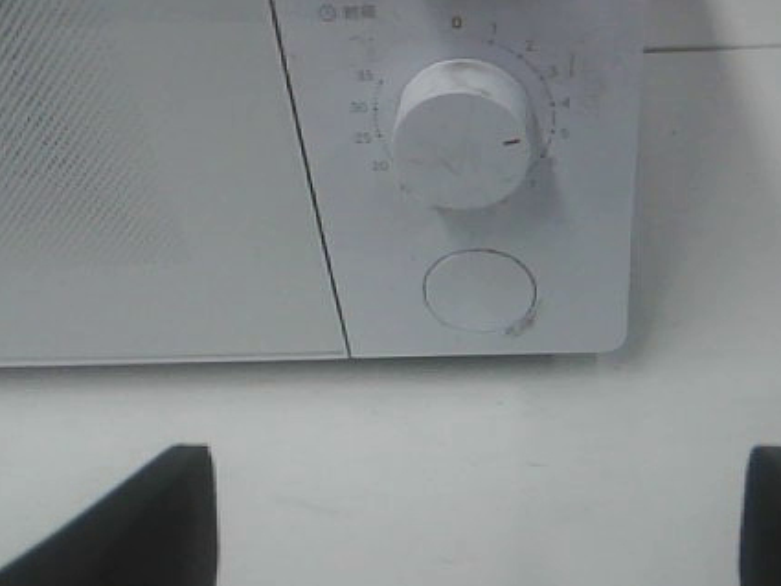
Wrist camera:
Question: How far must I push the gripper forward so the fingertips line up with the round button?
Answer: 16.5 cm

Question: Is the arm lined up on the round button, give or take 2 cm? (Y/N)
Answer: N

